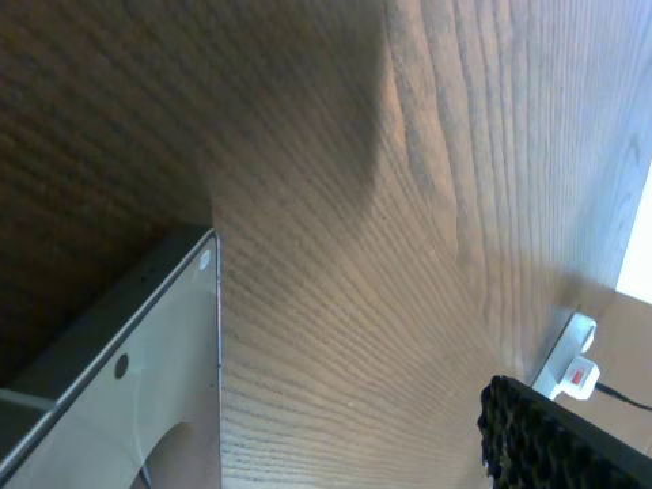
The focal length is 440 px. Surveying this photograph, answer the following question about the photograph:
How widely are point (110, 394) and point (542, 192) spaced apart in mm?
257

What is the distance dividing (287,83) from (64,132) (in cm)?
4.6

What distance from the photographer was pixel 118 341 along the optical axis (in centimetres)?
6.6

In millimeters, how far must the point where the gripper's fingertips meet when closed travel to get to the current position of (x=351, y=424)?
114

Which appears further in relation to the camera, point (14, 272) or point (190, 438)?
point (190, 438)

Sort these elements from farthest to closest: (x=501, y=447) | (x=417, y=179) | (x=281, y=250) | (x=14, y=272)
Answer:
(x=417, y=179)
(x=281, y=250)
(x=501, y=447)
(x=14, y=272)

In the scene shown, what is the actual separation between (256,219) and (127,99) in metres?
0.040

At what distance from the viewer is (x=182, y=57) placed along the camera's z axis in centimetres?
7.4

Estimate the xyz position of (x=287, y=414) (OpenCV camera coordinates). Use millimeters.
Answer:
(-14, 59, 153)

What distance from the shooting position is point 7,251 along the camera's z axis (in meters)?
0.066

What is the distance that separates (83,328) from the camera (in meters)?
0.069

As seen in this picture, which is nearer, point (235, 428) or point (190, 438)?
point (190, 438)

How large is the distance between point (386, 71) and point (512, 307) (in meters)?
0.252

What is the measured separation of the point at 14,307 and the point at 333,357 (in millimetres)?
108

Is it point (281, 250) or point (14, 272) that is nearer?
point (14, 272)

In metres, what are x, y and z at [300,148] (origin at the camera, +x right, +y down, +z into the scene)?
(-0.006, -0.023, 0.104)

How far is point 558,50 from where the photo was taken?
195mm

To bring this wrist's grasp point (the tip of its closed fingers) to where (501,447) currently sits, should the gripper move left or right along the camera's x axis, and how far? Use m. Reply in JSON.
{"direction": "right", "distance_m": 0.044}

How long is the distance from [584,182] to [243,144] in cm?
31.9

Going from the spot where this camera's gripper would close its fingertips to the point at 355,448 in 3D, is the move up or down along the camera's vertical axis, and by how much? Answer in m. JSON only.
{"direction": "down", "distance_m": 0.065}

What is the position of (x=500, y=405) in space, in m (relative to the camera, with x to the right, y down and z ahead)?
(0.037, 0.034, 0.095)

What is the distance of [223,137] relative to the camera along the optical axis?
3.44 inches

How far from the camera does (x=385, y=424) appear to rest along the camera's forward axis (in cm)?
23.0

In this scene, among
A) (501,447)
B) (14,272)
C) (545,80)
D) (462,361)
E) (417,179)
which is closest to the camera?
(14,272)

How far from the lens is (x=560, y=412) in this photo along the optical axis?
3.11 inches

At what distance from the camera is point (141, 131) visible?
0.074 metres

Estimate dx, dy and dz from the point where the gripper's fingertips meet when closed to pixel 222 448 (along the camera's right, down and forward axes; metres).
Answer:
(-0.025, 0.029, 0.037)
